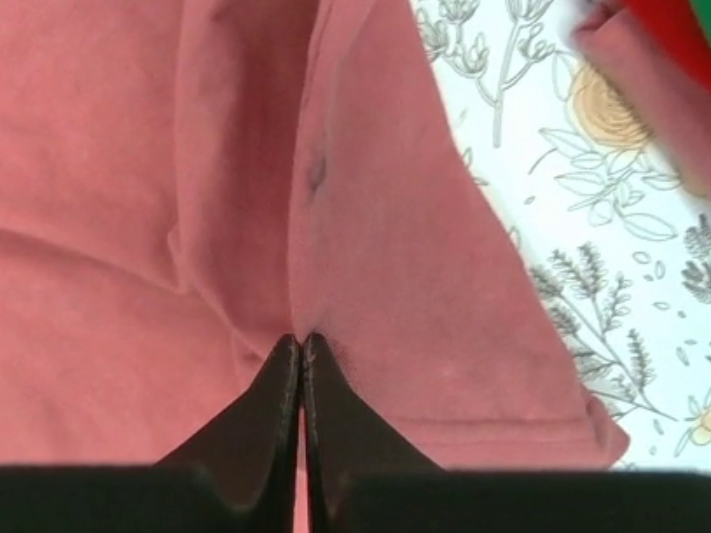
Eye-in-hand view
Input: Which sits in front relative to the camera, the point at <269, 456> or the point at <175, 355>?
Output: the point at <269, 456>
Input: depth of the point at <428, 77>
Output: 21.3 cm
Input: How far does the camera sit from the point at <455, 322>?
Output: 23.1 cm
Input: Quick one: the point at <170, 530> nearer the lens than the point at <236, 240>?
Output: yes
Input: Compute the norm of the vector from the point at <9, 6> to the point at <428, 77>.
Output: 12.8 cm
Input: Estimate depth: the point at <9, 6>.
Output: 19.7 cm
